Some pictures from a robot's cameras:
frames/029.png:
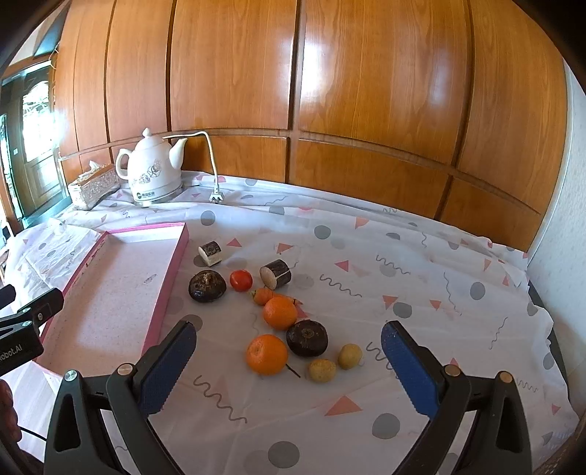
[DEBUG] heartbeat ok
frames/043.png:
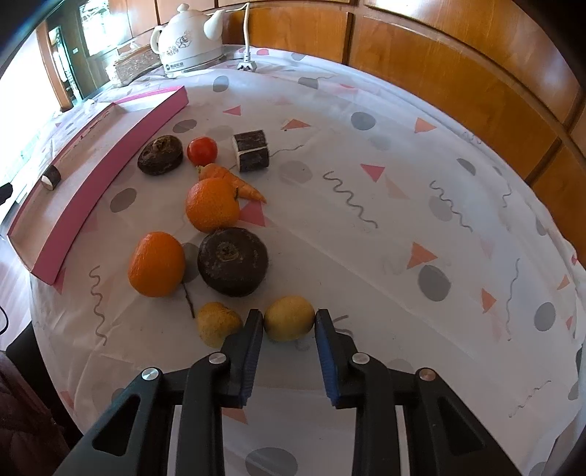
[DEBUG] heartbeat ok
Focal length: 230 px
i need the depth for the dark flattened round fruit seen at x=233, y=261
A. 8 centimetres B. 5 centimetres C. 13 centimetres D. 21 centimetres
C
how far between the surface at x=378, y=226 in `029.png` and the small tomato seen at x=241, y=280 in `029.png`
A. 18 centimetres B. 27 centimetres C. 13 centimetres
B
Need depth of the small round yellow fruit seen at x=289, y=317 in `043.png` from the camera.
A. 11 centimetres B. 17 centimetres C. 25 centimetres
A
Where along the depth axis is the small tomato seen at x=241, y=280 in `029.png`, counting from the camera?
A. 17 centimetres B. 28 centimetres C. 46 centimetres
B
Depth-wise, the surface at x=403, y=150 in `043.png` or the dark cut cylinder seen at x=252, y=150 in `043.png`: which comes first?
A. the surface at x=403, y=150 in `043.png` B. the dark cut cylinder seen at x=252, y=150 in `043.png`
B
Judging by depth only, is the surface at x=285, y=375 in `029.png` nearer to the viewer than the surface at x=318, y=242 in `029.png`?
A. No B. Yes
B
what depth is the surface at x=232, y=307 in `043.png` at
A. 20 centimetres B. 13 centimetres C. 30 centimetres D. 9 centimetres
B
